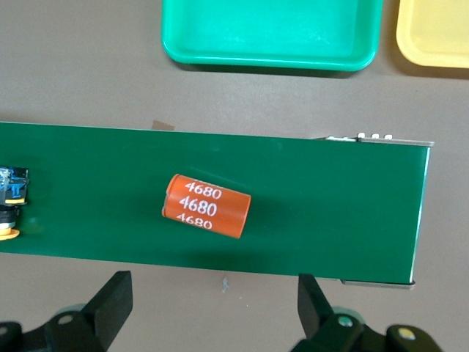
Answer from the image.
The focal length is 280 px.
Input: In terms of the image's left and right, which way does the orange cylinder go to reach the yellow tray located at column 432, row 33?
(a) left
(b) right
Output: (b)
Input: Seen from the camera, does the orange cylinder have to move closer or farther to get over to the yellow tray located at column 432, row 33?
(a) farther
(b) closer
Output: (a)
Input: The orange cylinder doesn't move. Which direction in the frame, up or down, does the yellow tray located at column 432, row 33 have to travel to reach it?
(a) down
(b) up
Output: (a)
